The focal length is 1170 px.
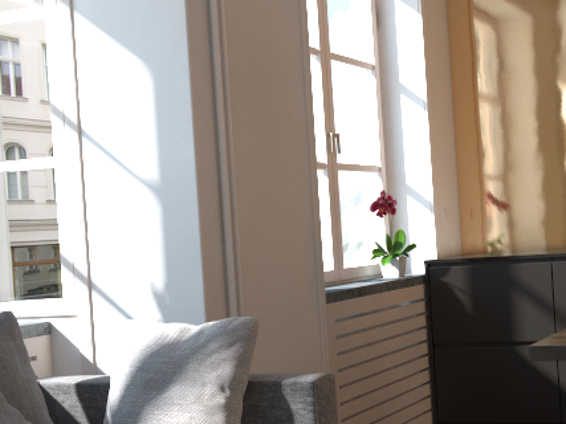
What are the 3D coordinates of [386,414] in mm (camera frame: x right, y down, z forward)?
(469, 917, 5279)

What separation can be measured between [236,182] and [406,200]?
2.18 m

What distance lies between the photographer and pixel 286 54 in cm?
461

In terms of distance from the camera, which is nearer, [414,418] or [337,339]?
[337,339]

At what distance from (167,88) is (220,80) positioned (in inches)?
7.4

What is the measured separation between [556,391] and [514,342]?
308 millimetres

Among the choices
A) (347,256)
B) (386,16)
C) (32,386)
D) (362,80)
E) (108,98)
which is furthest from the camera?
(362,80)

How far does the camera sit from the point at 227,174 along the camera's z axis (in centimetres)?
404

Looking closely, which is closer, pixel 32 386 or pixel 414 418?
pixel 32 386

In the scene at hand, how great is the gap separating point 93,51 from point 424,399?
2624mm

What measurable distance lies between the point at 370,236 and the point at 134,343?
20.9 metres

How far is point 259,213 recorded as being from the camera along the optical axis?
431 cm

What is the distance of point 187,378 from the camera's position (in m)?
3.33

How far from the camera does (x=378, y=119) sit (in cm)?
609

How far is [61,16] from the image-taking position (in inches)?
163

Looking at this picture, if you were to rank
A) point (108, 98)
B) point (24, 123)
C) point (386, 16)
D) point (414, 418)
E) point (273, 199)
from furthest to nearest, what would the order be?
point (24, 123), point (386, 16), point (414, 418), point (273, 199), point (108, 98)

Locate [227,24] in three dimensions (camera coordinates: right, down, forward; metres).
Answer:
(-0.19, -0.66, 4.19)

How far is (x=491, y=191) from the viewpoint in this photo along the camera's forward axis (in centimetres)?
639

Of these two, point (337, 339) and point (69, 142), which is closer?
point (69, 142)

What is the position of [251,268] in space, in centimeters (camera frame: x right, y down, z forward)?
(-11, 20, 422)

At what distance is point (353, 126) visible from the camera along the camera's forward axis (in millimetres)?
19585

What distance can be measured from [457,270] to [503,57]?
1.33m

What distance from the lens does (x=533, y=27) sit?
247 inches
